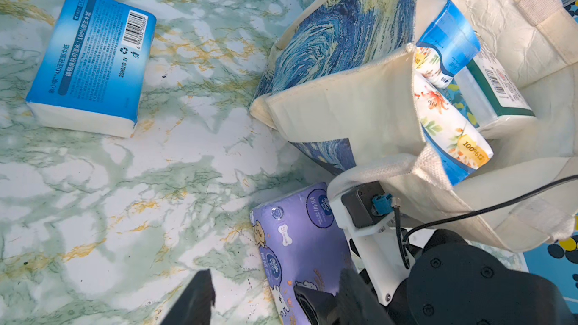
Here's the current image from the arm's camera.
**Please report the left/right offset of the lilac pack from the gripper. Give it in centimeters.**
3.3 centimetres right

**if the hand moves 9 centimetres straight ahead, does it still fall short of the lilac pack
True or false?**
true

